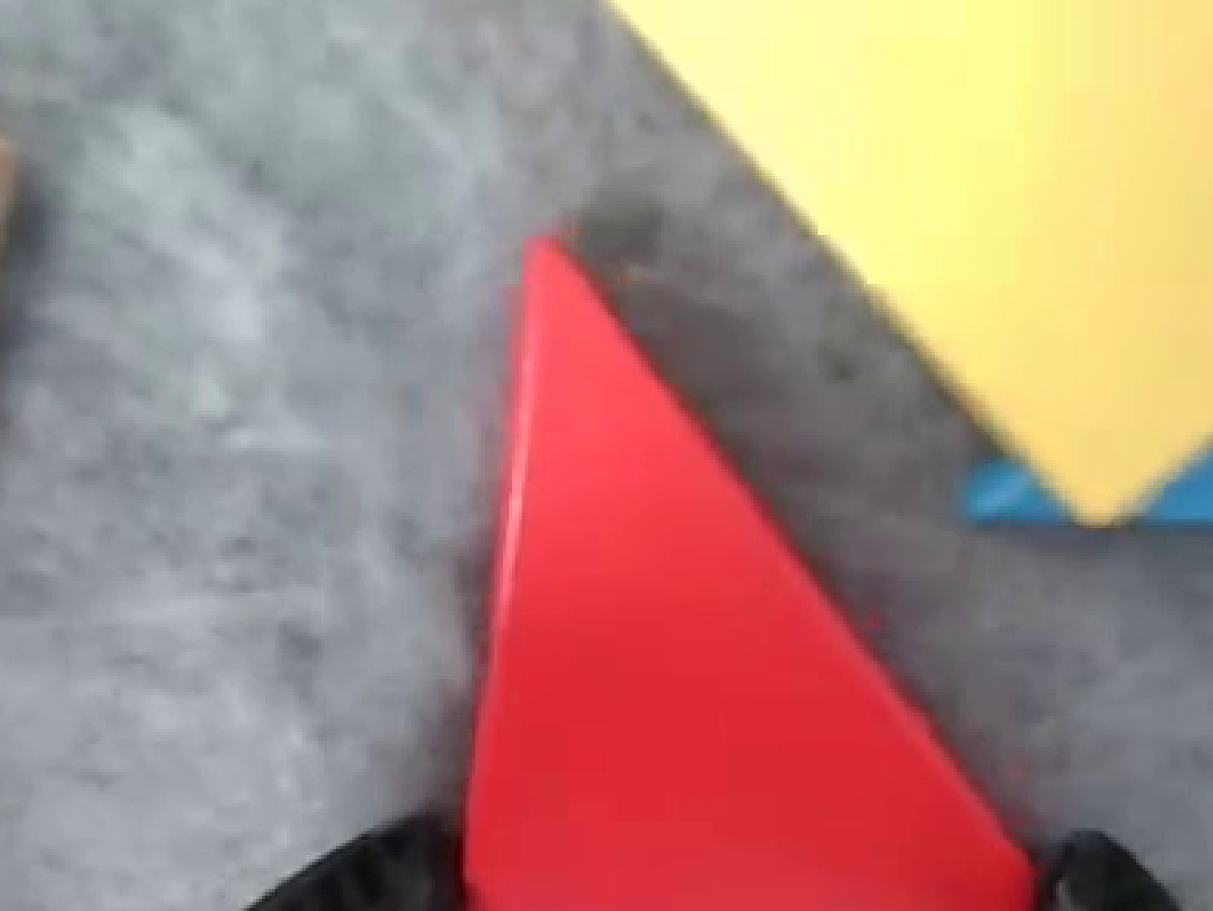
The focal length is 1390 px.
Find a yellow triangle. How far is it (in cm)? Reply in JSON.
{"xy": [1131, 137], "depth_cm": 8.4}
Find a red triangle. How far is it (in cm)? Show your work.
Location: (733, 853)
Edges: (474, 775), (1002, 828)
Apparent size = sqrt((1002 - 474)^2 + (828 - 775)^2) = 531 px
True size ≈ 4.2 cm
Depth = focal length * true size / apparent size = 1390 * 4.2 / 531 = 11.0 cm
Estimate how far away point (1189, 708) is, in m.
0.11
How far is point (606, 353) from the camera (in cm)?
9.6
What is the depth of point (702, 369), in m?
0.10
